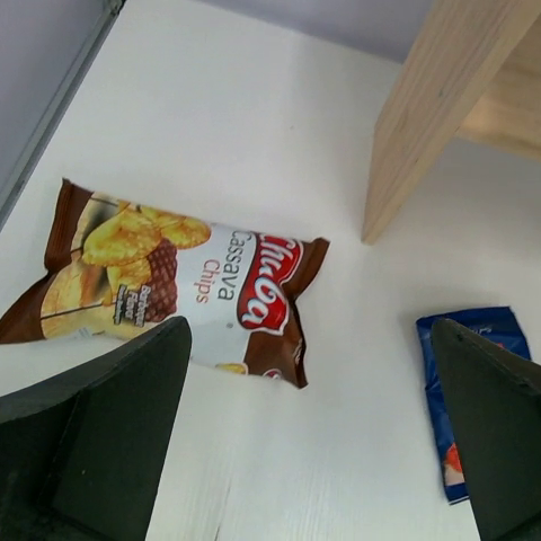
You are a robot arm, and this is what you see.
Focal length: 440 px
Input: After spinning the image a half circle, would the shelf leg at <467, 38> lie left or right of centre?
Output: left
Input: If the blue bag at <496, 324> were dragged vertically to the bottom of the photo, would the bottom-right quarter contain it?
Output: yes
